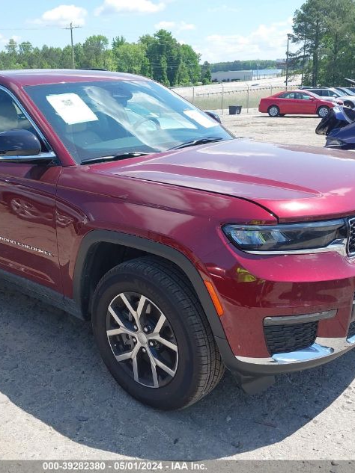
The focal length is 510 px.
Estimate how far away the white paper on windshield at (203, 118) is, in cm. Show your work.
Edges: (186, 109), (213, 127)
Real span ~ 25.5 cm
Span in the image = sqrt((213 - 186)**2 + (127 - 109)**2) = 32 px
Distance = focal length * real span / span in the image = 510 * 25.5 / 32 = 406.4 cm
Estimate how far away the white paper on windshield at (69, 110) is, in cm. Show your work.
Edges: (46, 96), (98, 119)
Real span ~ 37.9 cm
Span in the image = sqrt((98 - 46)**2 + (119 - 96)**2) = 57 px
Distance = focal length * real span / span in the image = 510 * 37.9 / 57 = 339.1 cm
